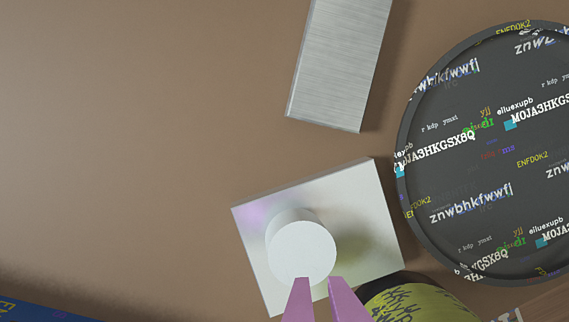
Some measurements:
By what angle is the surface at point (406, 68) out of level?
0°
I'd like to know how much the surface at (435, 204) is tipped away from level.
0°
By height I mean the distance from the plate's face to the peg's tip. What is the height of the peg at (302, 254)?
2.1 cm
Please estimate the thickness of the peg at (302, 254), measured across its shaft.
2.8 cm
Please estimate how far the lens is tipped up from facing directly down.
9°
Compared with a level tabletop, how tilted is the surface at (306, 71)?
0°
